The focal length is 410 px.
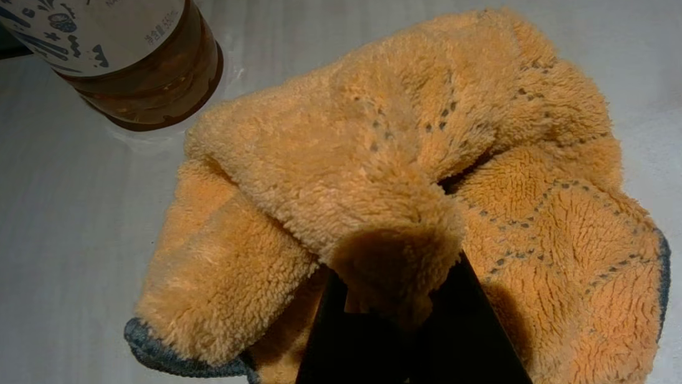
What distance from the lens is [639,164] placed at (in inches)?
5.88

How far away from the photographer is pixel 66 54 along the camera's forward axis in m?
0.154

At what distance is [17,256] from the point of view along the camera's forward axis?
18.4 centimetres

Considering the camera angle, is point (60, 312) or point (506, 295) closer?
point (506, 295)

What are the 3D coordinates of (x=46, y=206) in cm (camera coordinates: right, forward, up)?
(-13.8, 19.2, -0.7)

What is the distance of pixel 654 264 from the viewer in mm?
101

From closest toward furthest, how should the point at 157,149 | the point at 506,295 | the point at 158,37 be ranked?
the point at 506,295
the point at 158,37
the point at 157,149

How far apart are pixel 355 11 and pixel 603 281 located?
167 millimetres

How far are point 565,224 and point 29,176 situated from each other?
0.234 metres

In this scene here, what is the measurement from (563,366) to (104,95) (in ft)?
0.642

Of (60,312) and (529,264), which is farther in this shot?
(60,312)

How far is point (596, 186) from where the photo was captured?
108 mm

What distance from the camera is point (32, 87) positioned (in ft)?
0.747

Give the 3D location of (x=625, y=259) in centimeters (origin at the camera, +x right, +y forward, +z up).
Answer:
(7.4, 10.2, -1.8)

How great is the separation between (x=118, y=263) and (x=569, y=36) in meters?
0.220

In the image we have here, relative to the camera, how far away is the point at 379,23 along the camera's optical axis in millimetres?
201

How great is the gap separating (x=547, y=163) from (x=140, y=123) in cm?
17.4

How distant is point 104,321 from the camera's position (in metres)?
0.163

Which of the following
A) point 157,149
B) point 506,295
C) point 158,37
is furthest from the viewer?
point 157,149

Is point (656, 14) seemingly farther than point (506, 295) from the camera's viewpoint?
Yes

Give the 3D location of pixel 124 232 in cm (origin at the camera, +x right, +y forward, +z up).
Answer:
(-9.4, 17.8, -1.8)

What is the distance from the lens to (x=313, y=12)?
0.213 m

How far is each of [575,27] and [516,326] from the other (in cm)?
14.6
